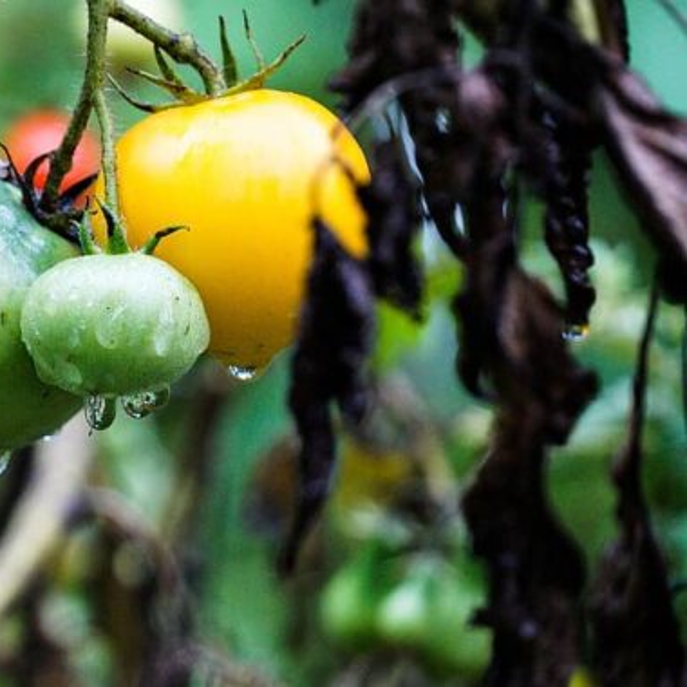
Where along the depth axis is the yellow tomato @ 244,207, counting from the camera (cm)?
48.8 cm

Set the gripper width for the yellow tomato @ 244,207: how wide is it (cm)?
5.1 cm

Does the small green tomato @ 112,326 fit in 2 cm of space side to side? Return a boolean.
False

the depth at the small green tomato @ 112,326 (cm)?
46.8 cm

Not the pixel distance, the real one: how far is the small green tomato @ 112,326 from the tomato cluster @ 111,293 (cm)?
0.6 cm

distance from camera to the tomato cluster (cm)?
46.7 cm

